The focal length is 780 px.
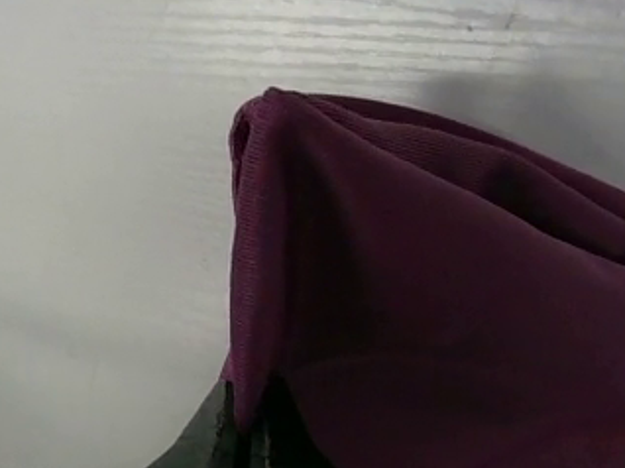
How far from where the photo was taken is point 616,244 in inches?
6.28

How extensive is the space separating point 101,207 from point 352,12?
0.320 ft

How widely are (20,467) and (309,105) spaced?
203 millimetres

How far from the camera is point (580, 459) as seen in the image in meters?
0.173

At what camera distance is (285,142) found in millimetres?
150

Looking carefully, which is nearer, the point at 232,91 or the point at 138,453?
the point at 232,91

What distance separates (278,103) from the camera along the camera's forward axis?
15.0 cm

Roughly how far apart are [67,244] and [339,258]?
0.387 ft

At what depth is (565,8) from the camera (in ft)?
0.549

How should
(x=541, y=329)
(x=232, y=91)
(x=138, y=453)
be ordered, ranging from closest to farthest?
(x=541, y=329), (x=232, y=91), (x=138, y=453)

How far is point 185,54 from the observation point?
210 millimetres

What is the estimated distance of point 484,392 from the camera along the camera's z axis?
0.561 feet

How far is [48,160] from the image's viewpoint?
0.239 m

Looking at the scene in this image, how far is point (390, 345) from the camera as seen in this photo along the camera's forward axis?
16.9cm

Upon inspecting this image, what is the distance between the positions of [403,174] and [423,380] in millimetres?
49

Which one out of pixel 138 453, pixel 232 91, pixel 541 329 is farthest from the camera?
pixel 138 453

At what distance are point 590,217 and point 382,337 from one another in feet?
0.161

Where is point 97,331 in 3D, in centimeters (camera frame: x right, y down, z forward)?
(-7.0, 3.2, 24.7)

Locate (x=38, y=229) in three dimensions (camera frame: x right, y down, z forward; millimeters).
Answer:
(-89, -1, 248)

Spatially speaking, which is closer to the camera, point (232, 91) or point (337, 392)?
point (337, 392)

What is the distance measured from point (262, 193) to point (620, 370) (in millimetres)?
82

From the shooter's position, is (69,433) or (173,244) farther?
(69,433)

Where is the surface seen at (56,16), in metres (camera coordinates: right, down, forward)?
(-0.074, -0.062, 0.225)
